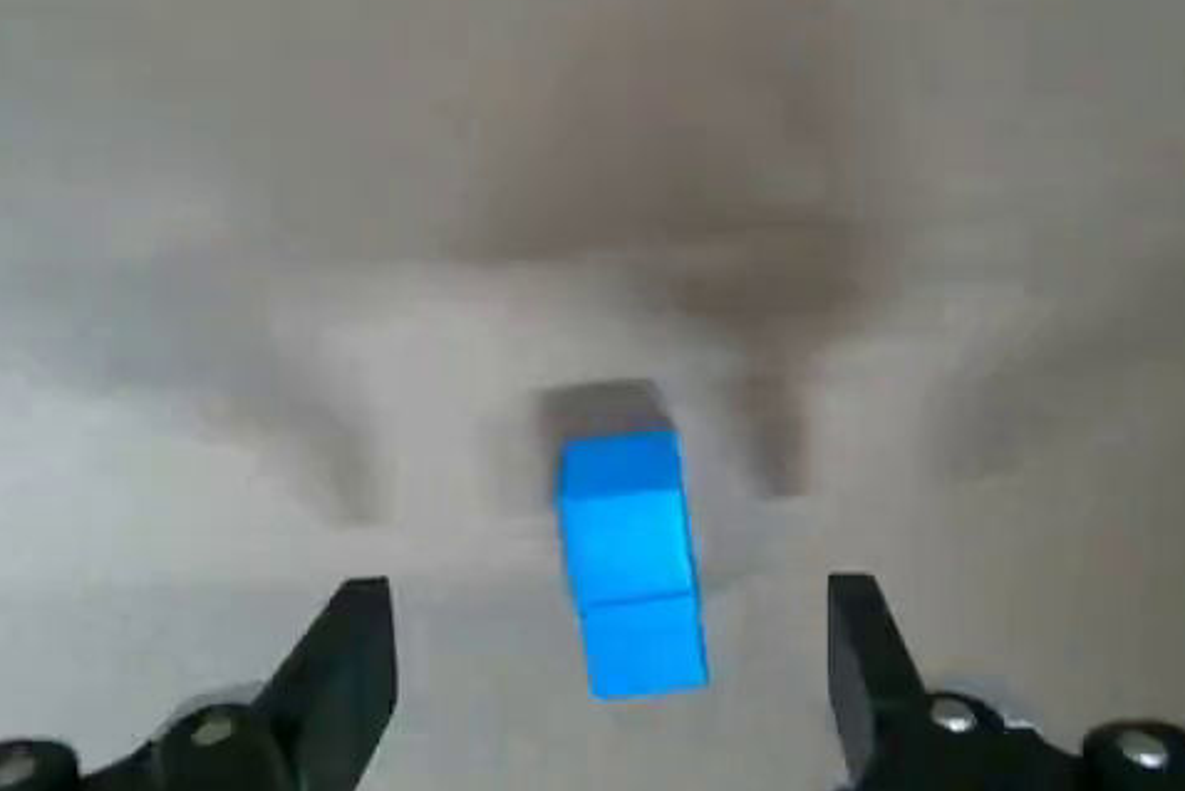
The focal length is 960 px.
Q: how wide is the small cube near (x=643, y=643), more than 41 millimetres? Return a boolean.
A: false
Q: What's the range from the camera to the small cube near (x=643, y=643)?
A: around 150 millimetres
